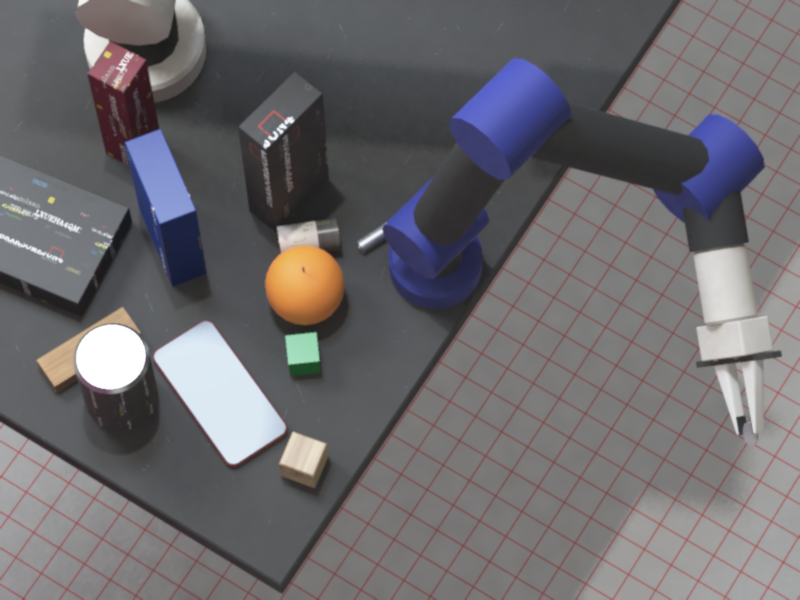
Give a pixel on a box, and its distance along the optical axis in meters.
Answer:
(284, 151), 2.827 meters

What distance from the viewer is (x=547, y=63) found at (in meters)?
3.04

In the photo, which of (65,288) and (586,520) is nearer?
(65,288)

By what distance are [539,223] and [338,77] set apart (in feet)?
2.72

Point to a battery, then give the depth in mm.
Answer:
(310,235), 2928 mm

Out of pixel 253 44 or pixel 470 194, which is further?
pixel 253 44

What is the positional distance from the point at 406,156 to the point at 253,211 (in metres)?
0.17

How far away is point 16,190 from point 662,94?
121.2 cm

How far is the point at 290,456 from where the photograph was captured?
283.1 centimetres

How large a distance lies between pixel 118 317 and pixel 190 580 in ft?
2.60

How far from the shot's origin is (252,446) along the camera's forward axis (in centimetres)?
286.6

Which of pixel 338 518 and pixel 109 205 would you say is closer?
pixel 109 205

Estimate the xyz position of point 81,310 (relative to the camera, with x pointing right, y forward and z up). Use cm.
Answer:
(-32.2, 291.8, -1.1)

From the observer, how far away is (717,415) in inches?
145.96

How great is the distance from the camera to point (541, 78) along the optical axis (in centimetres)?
248.0

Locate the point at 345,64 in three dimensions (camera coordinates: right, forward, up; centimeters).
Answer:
(-5.7, 304.0, 24.8)

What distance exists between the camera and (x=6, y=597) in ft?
11.88

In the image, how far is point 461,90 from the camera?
3.03 metres

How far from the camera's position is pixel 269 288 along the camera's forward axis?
2.88m
